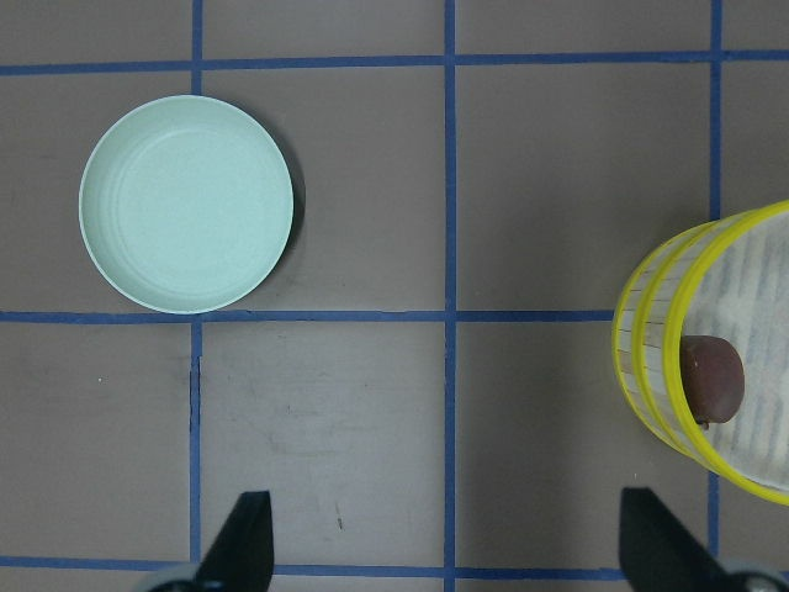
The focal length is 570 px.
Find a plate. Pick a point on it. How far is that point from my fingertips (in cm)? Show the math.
Where the fingertips would meet: at (441, 502), depth ~ 16.0 cm
Plate: at (188, 191), depth ~ 54.1 cm
Forward = object depth - fingertip depth = 54.1 - 16.0 = 38.1 cm
Right of the fingertips ~ -21.3 cm
Down from the fingertips ~ -15.6 cm
Total distance = sqrt(forward**2 + right**2 + down**2) = sqrt(38.1**2 + (-21.3)**2 + (-15.6)**2) = 46.4 cm
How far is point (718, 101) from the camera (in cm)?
52.3
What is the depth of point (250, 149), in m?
0.536
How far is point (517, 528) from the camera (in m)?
0.530
